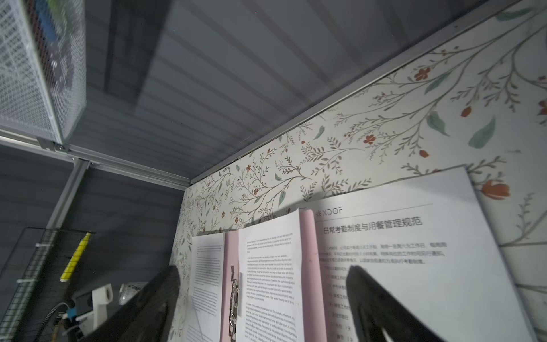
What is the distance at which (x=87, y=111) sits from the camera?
485 mm

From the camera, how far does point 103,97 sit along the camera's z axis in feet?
1.422

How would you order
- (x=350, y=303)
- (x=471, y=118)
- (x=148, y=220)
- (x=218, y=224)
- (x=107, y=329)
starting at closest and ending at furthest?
1. (x=107, y=329)
2. (x=350, y=303)
3. (x=471, y=118)
4. (x=218, y=224)
5. (x=148, y=220)

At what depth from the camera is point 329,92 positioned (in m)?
0.373

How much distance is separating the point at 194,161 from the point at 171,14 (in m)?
0.509

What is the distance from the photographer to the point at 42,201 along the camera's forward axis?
0.615 metres

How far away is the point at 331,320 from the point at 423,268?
125mm

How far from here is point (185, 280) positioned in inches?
23.93

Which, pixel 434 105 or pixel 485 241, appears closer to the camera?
pixel 485 241

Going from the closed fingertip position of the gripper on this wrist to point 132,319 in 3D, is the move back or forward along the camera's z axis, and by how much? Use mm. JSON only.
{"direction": "back", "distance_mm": 33}

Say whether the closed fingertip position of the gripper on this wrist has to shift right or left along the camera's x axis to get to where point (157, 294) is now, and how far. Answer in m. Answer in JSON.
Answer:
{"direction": "left", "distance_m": 0.040}

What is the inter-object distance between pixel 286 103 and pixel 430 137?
257 mm

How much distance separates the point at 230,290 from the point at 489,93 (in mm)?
486

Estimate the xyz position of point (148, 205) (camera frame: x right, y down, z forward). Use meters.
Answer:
(-0.483, 0.154, 0.809)

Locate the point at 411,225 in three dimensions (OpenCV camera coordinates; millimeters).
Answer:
(159, 58, 205)

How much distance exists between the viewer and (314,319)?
0.222 m

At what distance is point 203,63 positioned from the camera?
0.335 m

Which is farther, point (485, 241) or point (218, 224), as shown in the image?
point (218, 224)

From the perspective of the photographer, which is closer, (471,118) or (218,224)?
(471,118)

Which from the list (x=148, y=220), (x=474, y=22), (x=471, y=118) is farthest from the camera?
(x=148, y=220)

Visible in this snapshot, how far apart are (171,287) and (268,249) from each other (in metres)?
0.270

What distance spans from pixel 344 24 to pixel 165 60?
0.291 meters

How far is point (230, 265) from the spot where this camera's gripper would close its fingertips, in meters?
0.386

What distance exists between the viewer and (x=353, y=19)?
0.256 meters

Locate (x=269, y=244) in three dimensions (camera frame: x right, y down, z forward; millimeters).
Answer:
(10, 129, 338)

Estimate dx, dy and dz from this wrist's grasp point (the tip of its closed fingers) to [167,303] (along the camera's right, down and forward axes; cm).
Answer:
(-4.0, 0.4, -1.3)

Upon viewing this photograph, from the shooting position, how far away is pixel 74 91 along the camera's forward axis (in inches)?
11.63
